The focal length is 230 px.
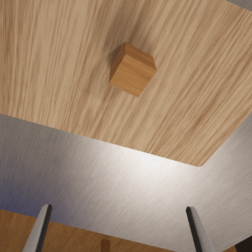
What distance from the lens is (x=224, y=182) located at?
531mm

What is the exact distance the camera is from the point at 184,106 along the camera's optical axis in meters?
0.40

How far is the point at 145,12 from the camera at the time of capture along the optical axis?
30.1 centimetres

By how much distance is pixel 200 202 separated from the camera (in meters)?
0.58

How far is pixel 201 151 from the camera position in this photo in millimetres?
465

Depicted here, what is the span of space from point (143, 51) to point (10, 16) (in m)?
0.19

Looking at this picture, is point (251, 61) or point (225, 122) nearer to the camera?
point (251, 61)

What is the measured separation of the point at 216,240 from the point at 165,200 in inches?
10.90

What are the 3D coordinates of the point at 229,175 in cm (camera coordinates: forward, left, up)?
(51.6, -22.7, -11.0)

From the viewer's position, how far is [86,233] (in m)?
2.19

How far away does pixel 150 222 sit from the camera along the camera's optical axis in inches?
25.24

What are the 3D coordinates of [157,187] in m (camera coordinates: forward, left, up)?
(0.540, -0.073, -0.145)

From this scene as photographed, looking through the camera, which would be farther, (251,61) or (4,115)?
(4,115)

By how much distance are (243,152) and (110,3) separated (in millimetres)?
377

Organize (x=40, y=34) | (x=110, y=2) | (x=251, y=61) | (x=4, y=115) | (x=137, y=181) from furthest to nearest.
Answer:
(x=137, y=181) → (x=4, y=115) → (x=251, y=61) → (x=40, y=34) → (x=110, y=2)

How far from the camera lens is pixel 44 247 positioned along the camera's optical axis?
2.38 metres

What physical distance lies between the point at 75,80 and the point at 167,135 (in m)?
0.20

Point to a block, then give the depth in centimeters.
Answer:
(132,70), 30.1 centimeters
